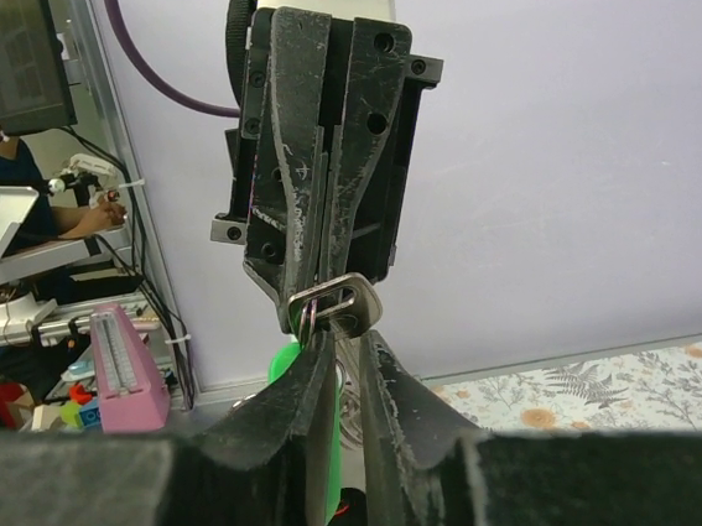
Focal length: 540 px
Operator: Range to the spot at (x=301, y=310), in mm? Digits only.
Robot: 146
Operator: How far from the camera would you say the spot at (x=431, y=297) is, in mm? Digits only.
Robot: 905
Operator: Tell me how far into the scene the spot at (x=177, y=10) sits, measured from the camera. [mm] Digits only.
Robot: 735
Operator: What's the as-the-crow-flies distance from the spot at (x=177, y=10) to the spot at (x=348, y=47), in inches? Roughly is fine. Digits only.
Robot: 25
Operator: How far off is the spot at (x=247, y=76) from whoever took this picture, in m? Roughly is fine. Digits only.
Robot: 0.21
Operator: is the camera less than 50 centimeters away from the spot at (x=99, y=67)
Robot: No.
